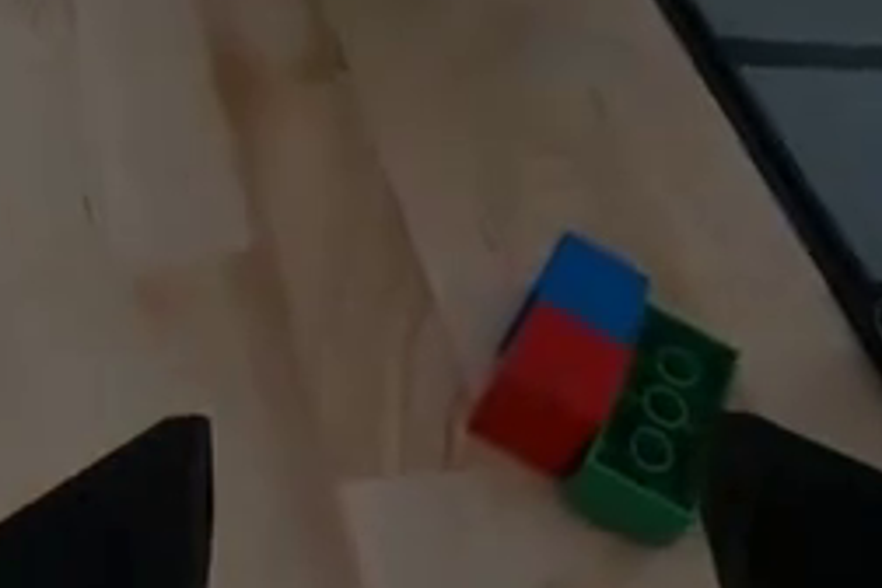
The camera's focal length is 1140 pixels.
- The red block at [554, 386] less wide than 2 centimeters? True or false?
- false
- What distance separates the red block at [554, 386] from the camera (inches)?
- approx. 11.7 inches
